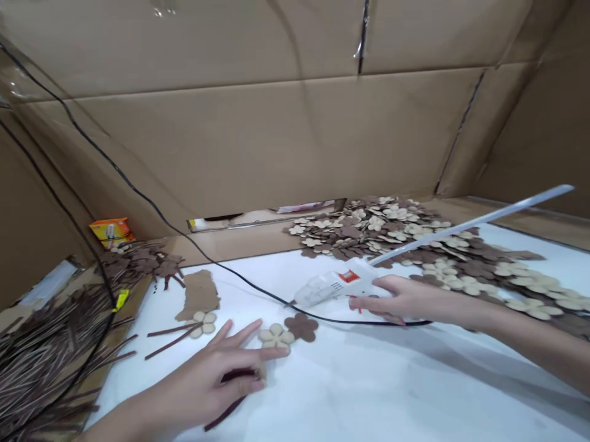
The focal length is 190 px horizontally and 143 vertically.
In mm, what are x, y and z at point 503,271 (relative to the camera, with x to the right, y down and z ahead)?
(322, 107, 382)

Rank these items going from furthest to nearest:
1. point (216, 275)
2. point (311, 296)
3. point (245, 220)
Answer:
point (245, 220)
point (216, 275)
point (311, 296)

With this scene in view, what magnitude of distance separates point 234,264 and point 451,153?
736 mm

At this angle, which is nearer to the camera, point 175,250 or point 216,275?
point 216,275

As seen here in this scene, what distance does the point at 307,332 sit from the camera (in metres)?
0.270

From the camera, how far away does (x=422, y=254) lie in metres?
0.423

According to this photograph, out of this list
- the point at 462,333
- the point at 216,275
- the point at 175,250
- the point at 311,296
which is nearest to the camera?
the point at 311,296

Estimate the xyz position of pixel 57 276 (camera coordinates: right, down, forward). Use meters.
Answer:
(-0.534, 0.168, 0.342)

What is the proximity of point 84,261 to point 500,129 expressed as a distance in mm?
1213

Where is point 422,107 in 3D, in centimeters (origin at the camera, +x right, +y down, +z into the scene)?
(30.5, -37.5, 55.3)

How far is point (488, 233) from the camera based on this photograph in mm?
529

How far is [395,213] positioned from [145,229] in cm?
66.1

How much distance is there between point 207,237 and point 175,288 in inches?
8.45

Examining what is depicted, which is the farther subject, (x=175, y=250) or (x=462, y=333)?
(x=175, y=250)

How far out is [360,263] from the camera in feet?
0.809

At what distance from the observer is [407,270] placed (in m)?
0.410

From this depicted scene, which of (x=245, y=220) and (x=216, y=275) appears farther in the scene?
(x=245, y=220)

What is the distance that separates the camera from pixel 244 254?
448 millimetres

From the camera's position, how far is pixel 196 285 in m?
0.348

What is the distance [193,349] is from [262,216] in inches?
18.65

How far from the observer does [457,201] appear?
0.772 m

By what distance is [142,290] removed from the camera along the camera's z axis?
32.4 centimetres

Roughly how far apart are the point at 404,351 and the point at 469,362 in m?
0.061
